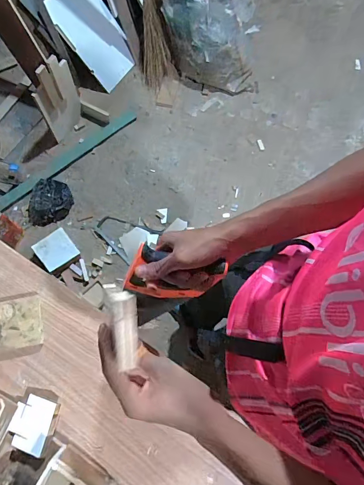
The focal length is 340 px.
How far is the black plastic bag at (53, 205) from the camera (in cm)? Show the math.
Edge pixels: (49, 178), (49, 224)
Real span ≈ 21.8 cm
Span in pixels = 224 - 178 = 46 px
Depth = focal length * real span / span in pixels = 340 * 21.8 / 46 = 161.1 cm
